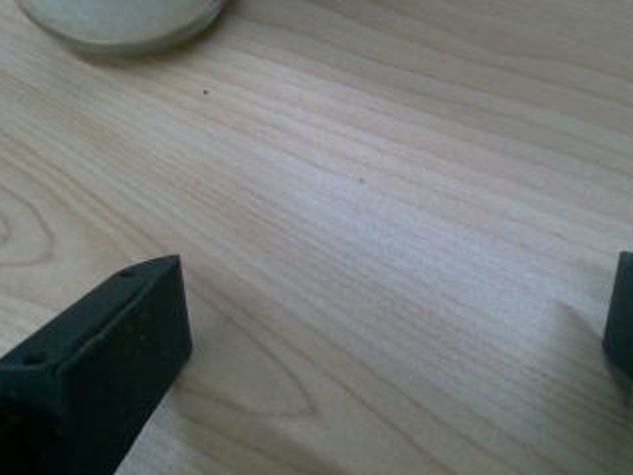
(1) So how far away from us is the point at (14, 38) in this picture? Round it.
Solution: 0.11 meters
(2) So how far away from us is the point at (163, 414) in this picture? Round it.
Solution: 0.07 meters
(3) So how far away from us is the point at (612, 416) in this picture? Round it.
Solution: 0.06 meters
